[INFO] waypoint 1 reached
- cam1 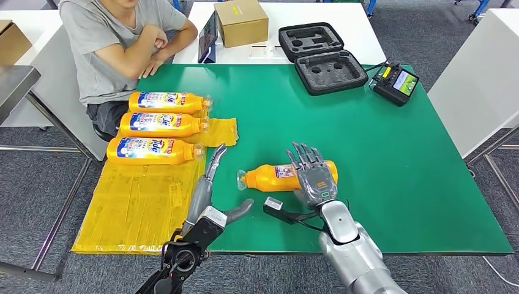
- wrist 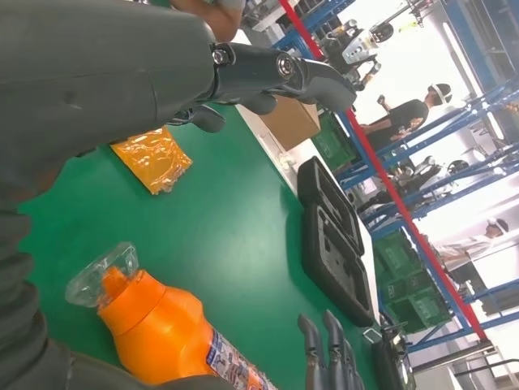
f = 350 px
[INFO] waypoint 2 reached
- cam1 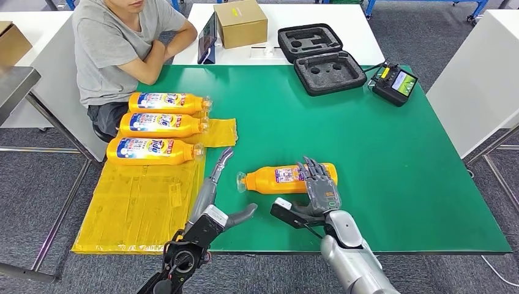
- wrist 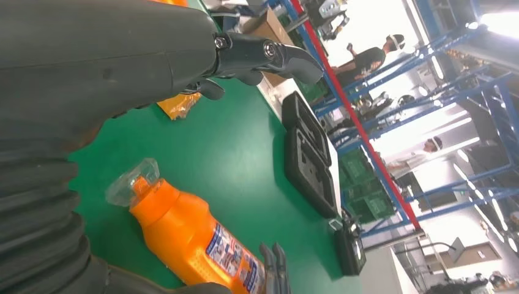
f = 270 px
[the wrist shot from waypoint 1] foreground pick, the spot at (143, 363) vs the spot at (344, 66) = The spot at (143, 363)
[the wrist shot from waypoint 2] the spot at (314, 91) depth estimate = 2.90 metres
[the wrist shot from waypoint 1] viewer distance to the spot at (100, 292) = 0.30 metres
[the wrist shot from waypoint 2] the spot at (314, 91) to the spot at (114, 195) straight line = 2.79 metres
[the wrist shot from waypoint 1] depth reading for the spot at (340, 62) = 4.16 metres
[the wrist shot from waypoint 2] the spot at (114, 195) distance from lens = 0.30 metres
